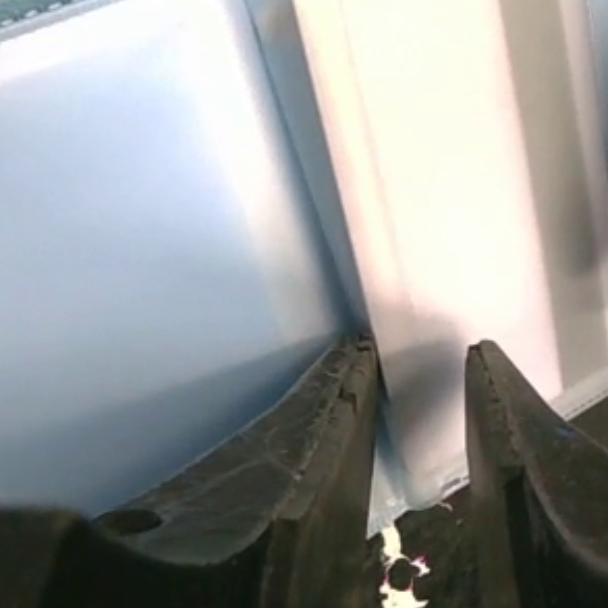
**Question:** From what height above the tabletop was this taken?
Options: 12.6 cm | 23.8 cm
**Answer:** 12.6 cm

